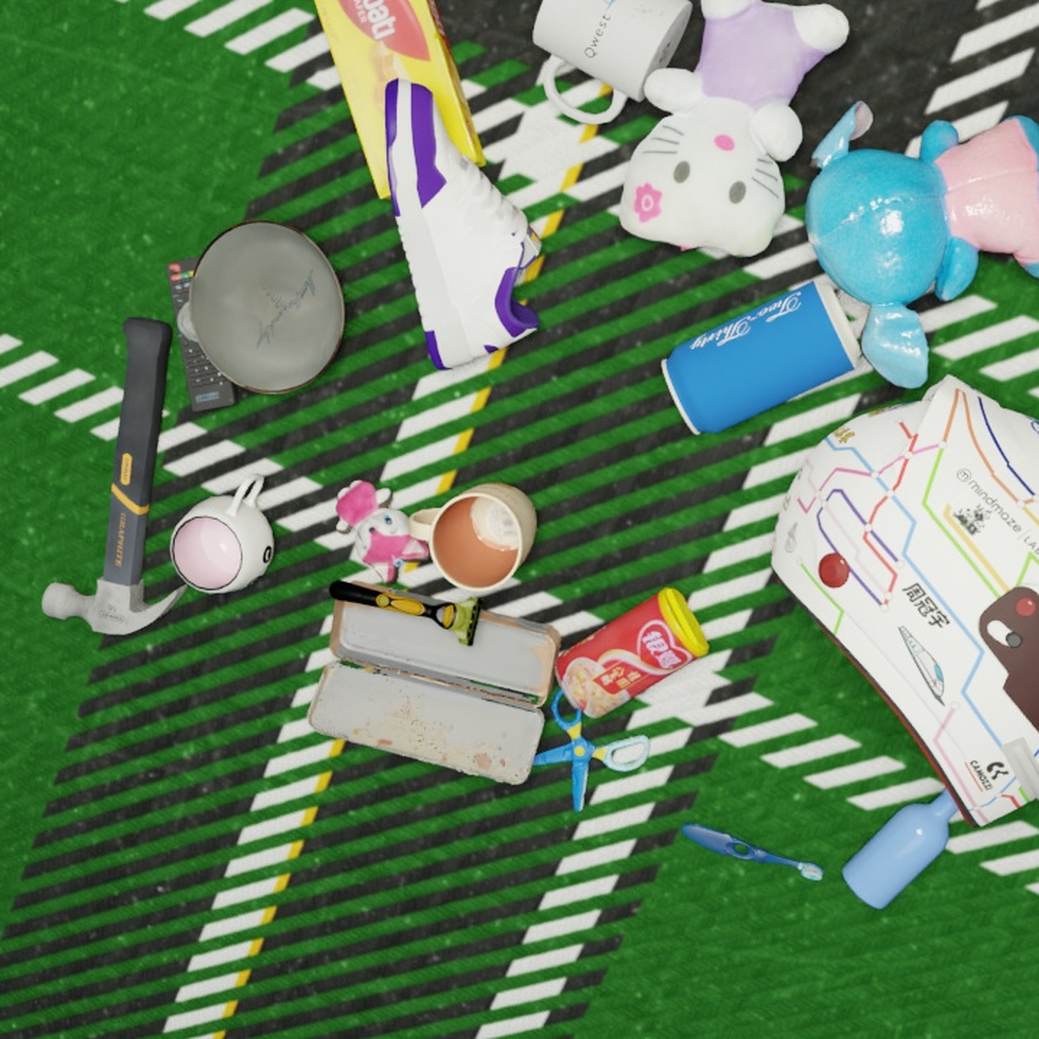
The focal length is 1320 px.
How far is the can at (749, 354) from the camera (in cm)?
107.8
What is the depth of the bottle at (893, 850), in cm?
114.7
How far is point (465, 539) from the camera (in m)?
1.117
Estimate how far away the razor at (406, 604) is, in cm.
120.2
